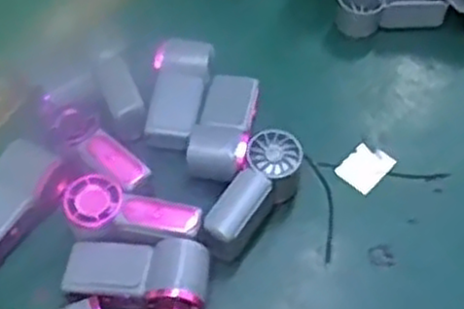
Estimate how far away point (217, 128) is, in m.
0.55
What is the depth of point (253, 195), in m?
0.51
